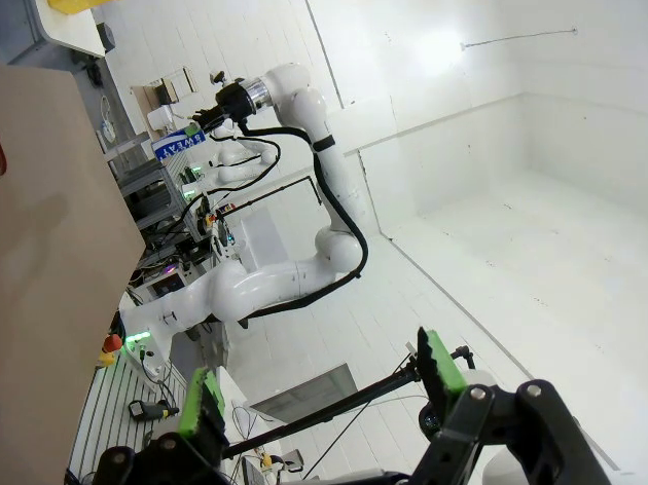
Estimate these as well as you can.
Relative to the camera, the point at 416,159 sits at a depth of 4.09 meters.
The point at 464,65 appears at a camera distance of 3.66 meters.
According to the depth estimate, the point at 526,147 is 4.17 meters from the camera.
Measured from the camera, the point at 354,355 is 2.98 meters away.
